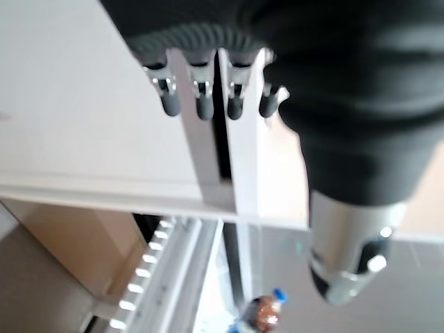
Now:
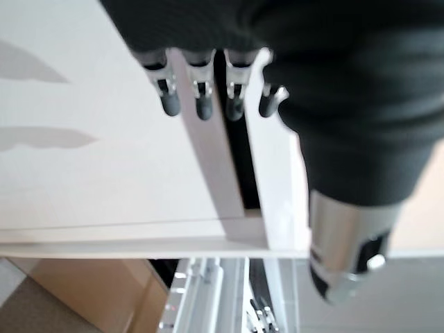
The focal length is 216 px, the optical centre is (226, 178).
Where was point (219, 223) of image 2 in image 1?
[198, 188]
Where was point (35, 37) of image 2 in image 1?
out of view
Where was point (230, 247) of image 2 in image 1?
[205, 208]
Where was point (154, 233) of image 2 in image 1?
[141, 190]
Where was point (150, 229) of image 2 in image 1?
[137, 186]
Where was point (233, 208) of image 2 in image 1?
[211, 177]
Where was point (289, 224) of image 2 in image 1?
[253, 193]
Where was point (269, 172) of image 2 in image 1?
[239, 146]
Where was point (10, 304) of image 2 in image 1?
[1, 246]
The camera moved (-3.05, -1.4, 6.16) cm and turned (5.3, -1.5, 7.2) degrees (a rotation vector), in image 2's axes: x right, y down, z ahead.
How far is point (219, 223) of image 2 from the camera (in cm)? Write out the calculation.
Same point in image 1: (198, 188)
Lens distortion: small
With the camera's turn undone = (198, 188) rotated by (-5.3, 1.5, -7.2) degrees = (206, 211)
Parallax in x = 206 − 219 = -13 px
Pixels from centre = 206 − 226 = -20 px
Depth = (focal length × move right − pixels from centre × move ahead) / parallax = (216 × (-3.05) − (-20) × 6.16) / (-13) = (-658.8 − (-123.2)) / (-13) = -535.6 / (-13) = 41.2 cm
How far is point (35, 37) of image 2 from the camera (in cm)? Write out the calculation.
Same point in image 1: out of view, so can't triangulate
Depth ≈ 26.3 cm
